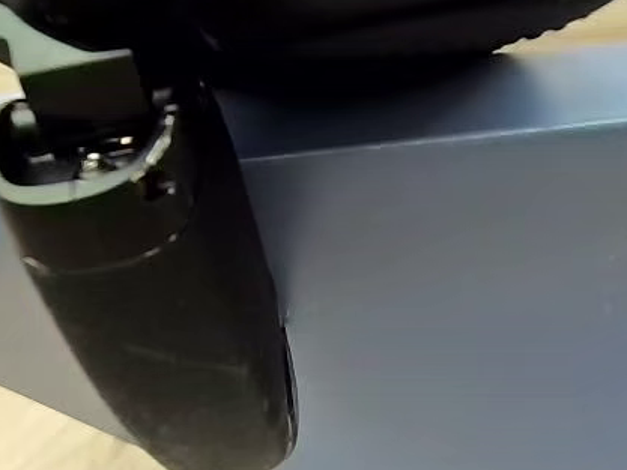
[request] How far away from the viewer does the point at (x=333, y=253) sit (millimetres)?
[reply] The point at (x=333, y=253) has a depth from the camera of 86 mm.
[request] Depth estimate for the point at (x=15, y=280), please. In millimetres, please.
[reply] The camera is separated from the point at (x=15, y=280) by 97 mm.
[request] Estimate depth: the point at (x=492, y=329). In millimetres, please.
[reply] From where the picture was taken, the point at (x=492, y=329) is about 98 mm away.
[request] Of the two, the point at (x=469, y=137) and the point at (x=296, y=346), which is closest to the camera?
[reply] For the point at (x=469, y=137) versus the point at (x=296, y=346), closer to the camera is the point at (x=469, y=137).
